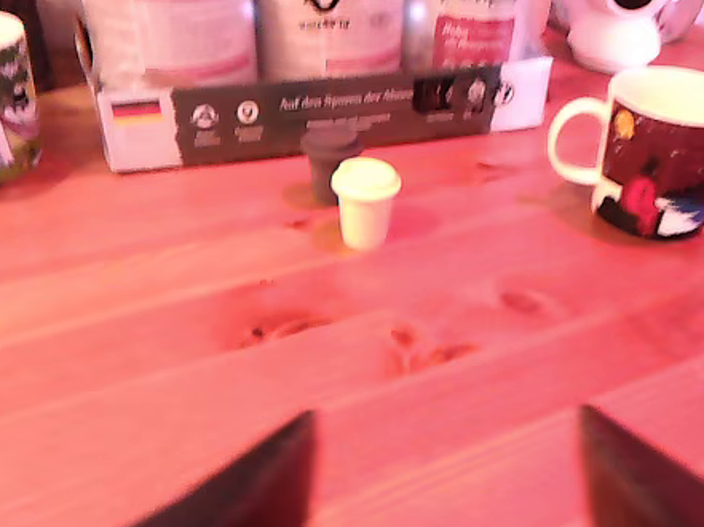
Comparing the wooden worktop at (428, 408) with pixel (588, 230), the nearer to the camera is the wooden worktop at (428, 408).
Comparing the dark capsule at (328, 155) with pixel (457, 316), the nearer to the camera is pixel (457, 316).
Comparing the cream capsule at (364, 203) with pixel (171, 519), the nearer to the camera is pixel (171, 519).
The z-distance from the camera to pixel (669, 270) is 39.0 centimeters.
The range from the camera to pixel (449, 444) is 28.9 centimeters.
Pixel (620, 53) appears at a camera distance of 62.6 centimeters.
